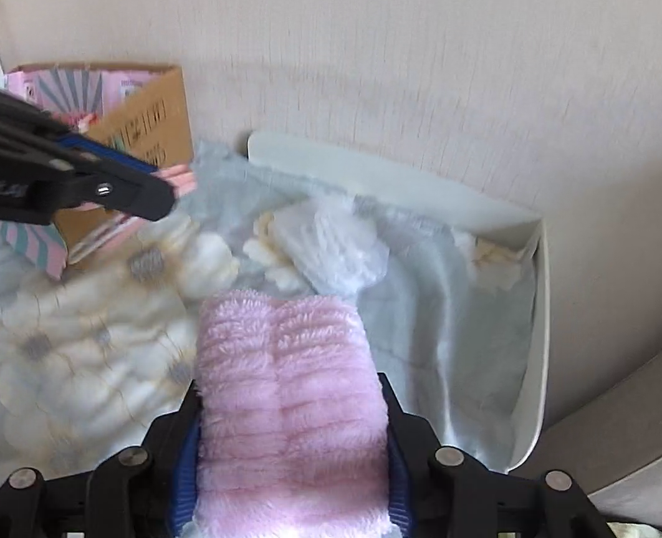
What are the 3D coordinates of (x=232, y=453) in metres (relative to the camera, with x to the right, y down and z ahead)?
(-0.021, 0.041, 0.077)

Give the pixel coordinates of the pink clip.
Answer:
(182,180)

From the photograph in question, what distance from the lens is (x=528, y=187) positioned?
0.934ft

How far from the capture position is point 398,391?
0.753 ft

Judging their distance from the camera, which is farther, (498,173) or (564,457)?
(564,457)

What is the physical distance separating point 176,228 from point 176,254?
1.16 inches

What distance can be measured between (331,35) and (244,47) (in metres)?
0.08

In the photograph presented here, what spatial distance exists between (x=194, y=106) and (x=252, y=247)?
0.571 feet

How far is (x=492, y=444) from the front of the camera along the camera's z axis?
20.5 centimetres

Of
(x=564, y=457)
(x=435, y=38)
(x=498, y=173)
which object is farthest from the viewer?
(x=564, y=457)

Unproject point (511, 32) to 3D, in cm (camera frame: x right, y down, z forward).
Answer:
(12.8, -16.2, 20.5)

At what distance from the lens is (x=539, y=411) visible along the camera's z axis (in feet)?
0.66

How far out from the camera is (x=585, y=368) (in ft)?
1.25

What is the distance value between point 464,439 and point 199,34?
0.39 m

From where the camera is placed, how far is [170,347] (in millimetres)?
231

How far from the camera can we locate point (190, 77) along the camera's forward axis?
1.075 feet

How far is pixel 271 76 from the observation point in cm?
30.4

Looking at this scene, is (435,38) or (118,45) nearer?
(435,38)
